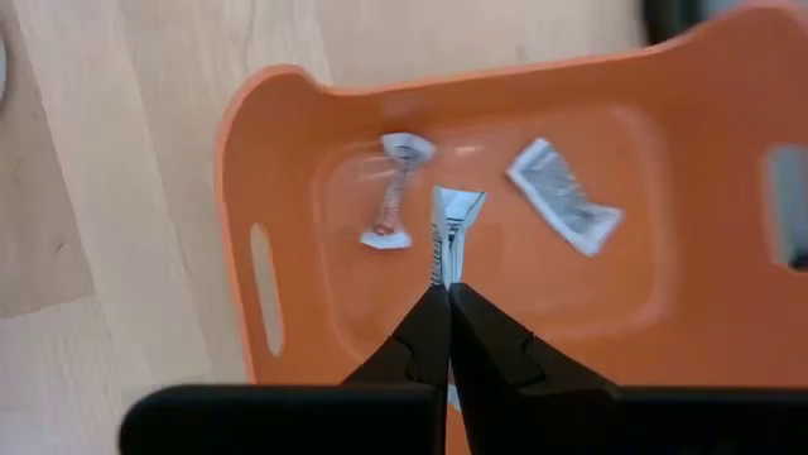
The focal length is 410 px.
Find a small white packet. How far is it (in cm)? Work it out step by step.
Position in the image: (585, 221)
Edges: (519, 154), (606, 237)
Size in the image = sqrt((606 - 519)**2 + (237 - 154)**2) = 120 px
Real size ~ 6.0 cm
Depth = focal length * real size / size in the image = 410 * 6.0 / 120 = 20.5 cm
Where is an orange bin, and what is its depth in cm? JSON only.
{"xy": [677, 310], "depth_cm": 20.0}
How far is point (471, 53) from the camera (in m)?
0.20
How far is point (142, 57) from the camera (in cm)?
19.7
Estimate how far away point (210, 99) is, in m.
0.20
